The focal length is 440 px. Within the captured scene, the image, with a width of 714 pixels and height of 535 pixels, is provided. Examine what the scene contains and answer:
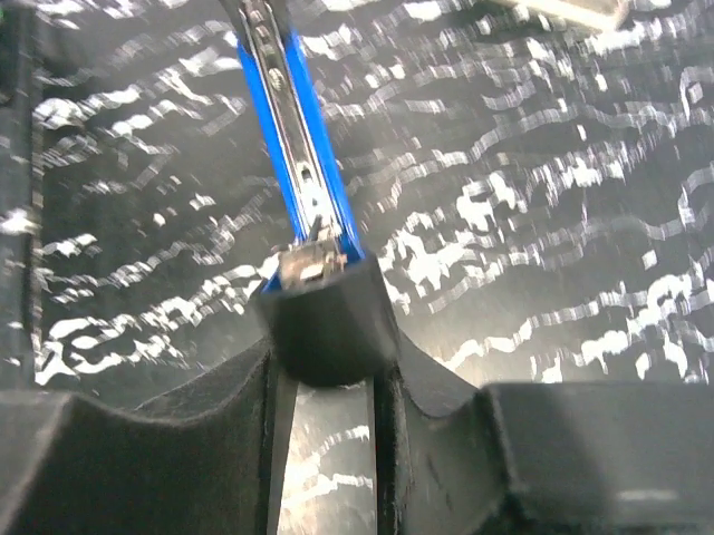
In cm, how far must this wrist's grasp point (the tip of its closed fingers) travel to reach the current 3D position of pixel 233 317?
16.4

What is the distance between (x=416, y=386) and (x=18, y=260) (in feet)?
1.203

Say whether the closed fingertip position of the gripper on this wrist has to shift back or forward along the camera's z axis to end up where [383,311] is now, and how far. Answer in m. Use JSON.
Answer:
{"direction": "back", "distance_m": 0.044}

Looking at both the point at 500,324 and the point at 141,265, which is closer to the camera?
the point at 500,324

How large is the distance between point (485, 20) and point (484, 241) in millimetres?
198

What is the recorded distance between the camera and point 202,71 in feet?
1.218

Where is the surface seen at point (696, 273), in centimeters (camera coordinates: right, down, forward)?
(21.2, 0.1, 27.2)

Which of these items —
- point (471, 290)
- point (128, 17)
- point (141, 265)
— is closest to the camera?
point (471, 290)

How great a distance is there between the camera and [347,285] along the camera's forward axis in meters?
0.099

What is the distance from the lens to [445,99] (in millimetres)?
335

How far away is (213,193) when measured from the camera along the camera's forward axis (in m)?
0.328

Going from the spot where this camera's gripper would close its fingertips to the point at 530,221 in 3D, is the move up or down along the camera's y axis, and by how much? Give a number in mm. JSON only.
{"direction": "up", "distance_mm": 51}

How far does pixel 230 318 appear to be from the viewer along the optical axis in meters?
0.294

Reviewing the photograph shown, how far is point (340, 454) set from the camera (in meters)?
0.259

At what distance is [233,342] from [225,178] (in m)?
0.126

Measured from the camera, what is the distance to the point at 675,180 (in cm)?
29.4

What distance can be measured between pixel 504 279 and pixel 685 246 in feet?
0.384

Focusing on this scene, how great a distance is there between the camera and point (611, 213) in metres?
0.291

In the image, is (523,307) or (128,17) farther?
(128,17)

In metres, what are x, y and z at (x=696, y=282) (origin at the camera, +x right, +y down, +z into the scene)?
(0.211, 0.007, 0.270)

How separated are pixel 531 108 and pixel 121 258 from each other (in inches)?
12.69

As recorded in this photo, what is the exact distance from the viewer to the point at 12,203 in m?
0.349

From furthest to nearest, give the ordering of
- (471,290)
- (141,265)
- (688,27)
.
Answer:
(688,27) → (141,265) → (471,290)

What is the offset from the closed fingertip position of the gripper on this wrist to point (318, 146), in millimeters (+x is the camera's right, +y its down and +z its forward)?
(-12, -80, 73)

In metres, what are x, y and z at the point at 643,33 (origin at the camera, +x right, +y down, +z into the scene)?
(0.222, -0.185, 0.337)

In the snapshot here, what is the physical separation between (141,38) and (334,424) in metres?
0.376

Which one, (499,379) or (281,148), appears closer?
(281,148)
